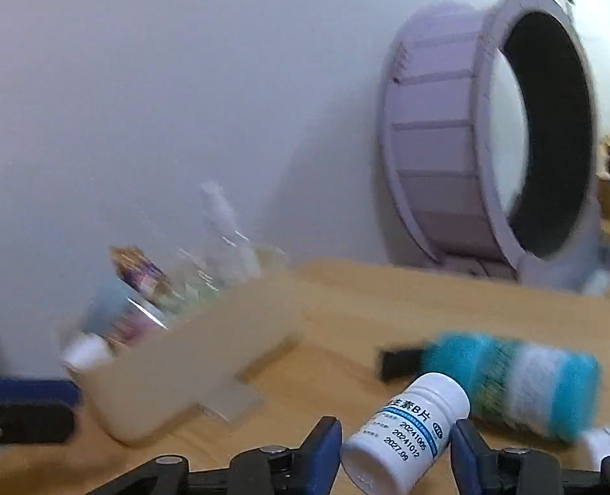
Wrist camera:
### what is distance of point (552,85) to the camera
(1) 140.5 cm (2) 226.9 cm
1

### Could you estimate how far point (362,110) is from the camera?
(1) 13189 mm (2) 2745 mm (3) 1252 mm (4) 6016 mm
3

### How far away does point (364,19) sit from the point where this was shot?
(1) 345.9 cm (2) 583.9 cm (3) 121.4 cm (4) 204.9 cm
3

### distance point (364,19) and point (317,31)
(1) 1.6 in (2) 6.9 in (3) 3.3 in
2

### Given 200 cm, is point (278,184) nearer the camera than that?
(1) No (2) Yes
2

